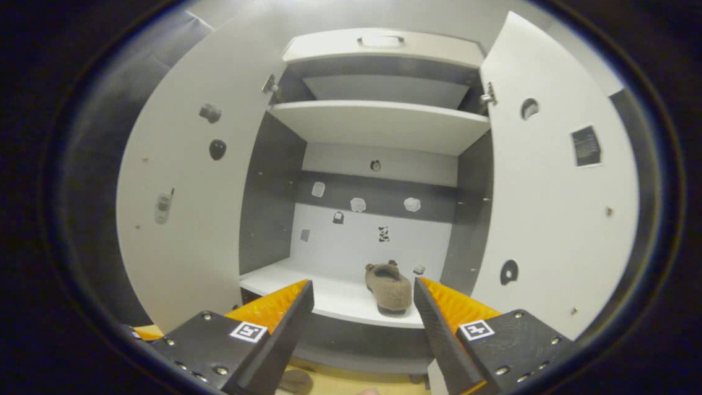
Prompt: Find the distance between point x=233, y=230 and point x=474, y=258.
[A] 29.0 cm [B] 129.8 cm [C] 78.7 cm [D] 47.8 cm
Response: [D] 47.8 cm

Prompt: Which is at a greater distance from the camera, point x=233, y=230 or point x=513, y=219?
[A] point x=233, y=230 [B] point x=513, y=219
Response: [A] point x=233, y=230

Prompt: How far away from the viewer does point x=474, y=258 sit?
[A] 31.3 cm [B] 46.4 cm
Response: [A] 31.3 cm

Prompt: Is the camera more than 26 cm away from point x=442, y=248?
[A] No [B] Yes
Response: [B] Yes

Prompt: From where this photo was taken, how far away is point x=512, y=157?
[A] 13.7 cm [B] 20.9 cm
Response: [B] 20.9 cm

